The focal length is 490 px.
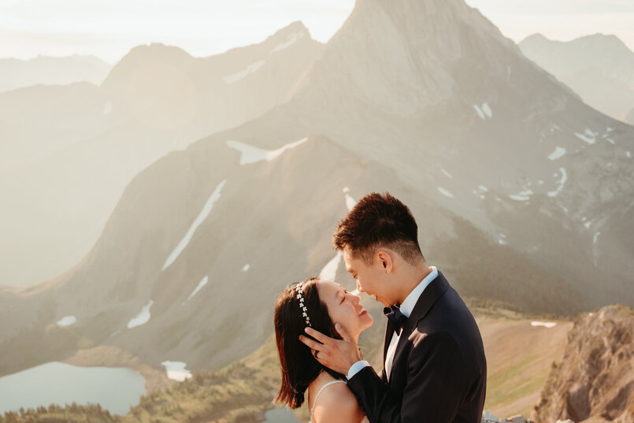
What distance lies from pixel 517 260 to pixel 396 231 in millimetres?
56633

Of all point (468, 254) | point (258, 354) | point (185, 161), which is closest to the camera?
point (258, 354)

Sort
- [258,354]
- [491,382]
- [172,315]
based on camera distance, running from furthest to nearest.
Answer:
[172,315]
[258,354]
[491,382]

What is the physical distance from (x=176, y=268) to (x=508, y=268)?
139 feet

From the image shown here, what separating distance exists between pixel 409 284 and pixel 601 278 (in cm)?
7070

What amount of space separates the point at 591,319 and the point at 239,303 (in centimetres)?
3789

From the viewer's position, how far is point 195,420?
32328 millimetres

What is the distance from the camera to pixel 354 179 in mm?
58928

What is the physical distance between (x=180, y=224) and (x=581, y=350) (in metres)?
60.5

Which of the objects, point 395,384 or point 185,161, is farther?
point 185,161

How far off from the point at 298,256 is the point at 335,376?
50.7 metres

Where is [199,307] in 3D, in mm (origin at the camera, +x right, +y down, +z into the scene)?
(-13185, 11050, 57668)

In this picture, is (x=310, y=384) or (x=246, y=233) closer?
(x=310, y=384)

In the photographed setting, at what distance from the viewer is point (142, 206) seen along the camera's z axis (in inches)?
3050

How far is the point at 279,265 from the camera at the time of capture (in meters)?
55.0

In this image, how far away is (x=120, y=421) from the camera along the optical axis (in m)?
34.2

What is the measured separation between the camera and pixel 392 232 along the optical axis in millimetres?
3709

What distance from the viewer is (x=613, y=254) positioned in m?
69.3

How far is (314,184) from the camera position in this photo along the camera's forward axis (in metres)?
62.2

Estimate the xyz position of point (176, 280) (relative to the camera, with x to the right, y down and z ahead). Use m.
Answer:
(-17.78, 8.93, 65.52)

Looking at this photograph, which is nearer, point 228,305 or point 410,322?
point 410,322

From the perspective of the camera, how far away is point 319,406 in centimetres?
340

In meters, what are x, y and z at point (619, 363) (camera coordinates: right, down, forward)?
(13.33, 6.72, 20.22)
